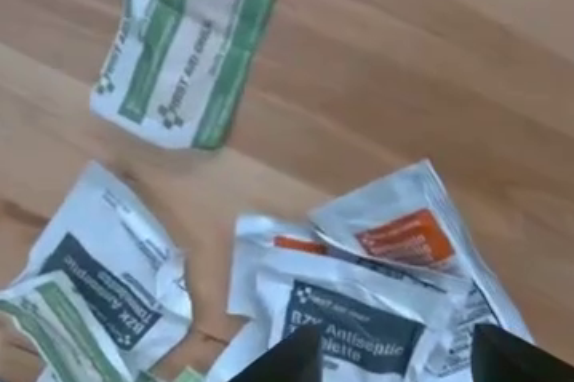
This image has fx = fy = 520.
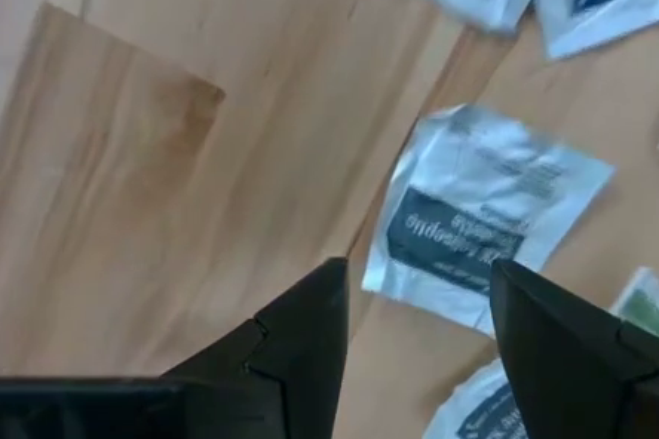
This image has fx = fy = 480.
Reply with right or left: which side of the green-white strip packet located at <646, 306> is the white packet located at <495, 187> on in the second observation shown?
left
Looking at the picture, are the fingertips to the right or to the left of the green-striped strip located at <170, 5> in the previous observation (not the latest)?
right
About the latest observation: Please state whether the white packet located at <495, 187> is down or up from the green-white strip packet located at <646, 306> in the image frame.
up
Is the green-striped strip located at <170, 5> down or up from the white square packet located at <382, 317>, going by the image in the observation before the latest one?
up
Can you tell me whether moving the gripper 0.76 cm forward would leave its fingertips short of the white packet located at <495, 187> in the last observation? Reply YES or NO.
YES
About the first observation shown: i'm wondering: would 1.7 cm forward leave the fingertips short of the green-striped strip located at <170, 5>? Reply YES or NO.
YES
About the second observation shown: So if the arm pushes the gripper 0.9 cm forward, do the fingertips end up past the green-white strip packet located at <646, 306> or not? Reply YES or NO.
NO
